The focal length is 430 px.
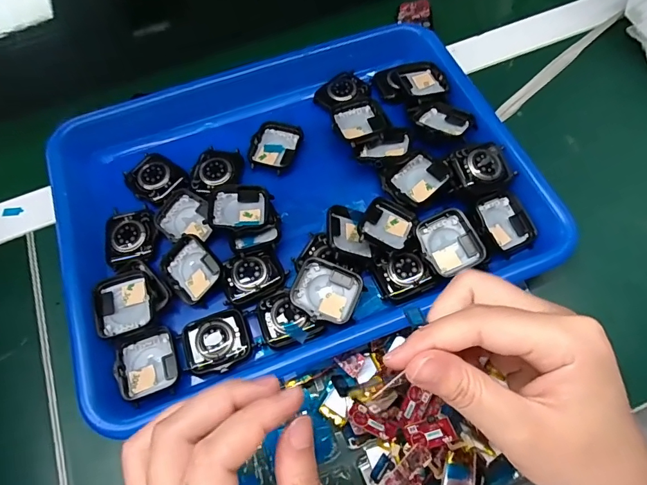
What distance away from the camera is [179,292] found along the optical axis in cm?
29.2

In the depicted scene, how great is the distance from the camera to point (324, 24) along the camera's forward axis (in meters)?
1.145

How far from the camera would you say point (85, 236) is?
0.993ft

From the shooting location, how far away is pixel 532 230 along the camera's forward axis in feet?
0.988

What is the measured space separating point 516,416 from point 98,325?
0.245m

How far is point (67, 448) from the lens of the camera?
0.914 ft

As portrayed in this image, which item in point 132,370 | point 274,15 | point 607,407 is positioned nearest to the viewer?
point 607,407

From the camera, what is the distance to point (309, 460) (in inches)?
6.83

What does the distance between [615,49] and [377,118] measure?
0.806ft

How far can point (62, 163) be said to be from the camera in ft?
1.049

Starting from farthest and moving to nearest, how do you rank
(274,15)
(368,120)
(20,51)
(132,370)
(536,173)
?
(20,51) → (274,15) → (368,120) → (536,173) → (132,370)

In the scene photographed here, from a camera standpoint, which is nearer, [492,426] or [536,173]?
[492,426]

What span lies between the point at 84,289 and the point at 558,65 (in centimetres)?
43.7

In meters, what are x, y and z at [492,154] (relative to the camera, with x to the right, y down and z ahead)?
(0.120, -0.063, 0.303)

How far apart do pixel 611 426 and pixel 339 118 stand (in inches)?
10.32

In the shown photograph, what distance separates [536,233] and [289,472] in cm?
23.0

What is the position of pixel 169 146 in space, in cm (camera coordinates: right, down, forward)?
(-12.6, -7.8, 34.7)

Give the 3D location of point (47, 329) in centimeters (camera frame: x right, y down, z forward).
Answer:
(-20.2, 6.4, 31.2)

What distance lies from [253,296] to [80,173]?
16.9 centimetres

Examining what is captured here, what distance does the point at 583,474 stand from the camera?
166 mm

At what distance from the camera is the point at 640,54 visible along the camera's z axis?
38.5 cm

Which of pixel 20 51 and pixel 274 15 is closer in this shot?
pixel 274 15
